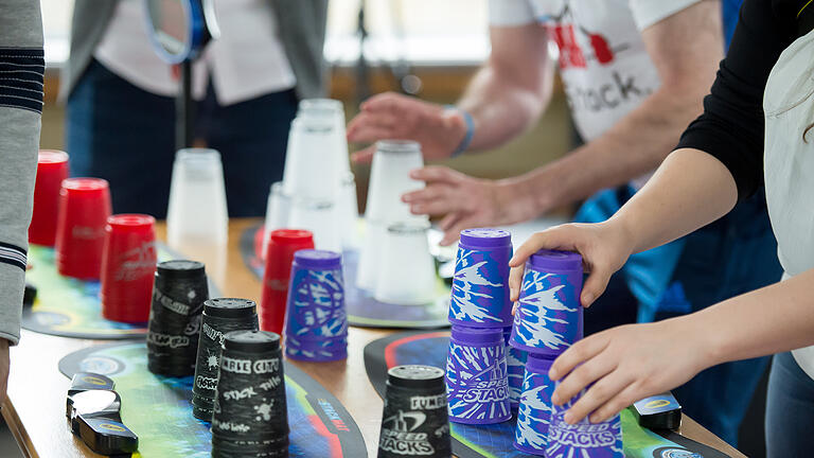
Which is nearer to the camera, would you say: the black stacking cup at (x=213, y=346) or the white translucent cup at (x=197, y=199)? It's the black stacking cup.
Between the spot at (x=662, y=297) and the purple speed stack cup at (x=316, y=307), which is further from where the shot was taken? The spot at (x=662, y=297) is the more distant one.
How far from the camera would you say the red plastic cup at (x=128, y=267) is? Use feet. Depth: 4.1 feet.
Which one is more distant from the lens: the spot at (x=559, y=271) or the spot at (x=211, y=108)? The spot at (x=211, y=108), by depth.
